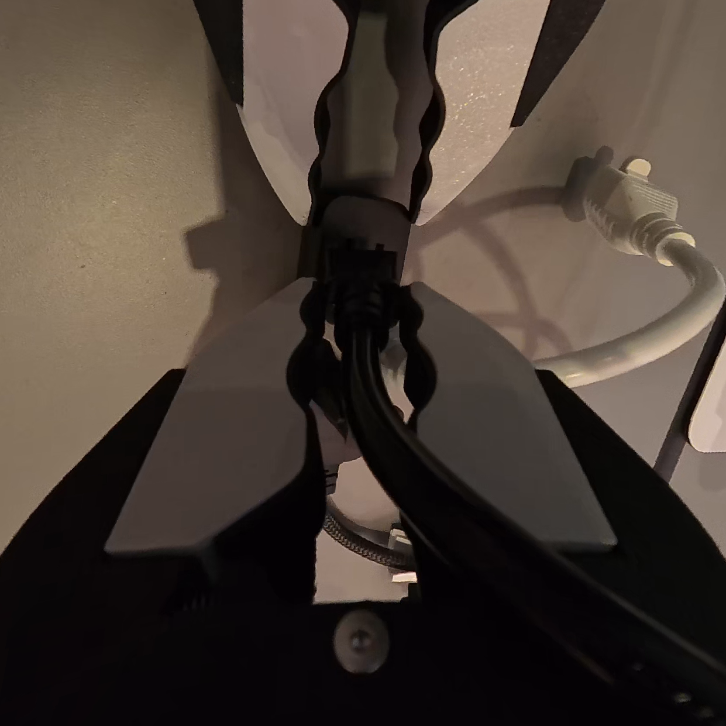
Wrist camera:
**Give me the range from the camera to point 480,412.
A) 0.610 metres
B) 0.165 metres
C) 0.086 metres
D) 0.317 metres**
C) 0.086 metres

**I want to know how far point 515,471 is from the camera.
A) 0.121 metres
B) 0.192 metres
C) 0.306 metres
D) 0.076 metres**
D) 0.076 metres

**Need depth of point 44,247 from the camera.
A) 0.169 metres
B) 0.301 metres**
A) 0.169 metres

**what is distance of point 93,367 to the camera
A) 0.193 metres
B) 1.159 metres
C) 0.350 metres
D) 0.637 metres**
A) 0.193 metres

**Give the depth of point 362,217 relative to the camera.
A) 0.175 metres
B) 0.299 metres**
A) 0.175 metres

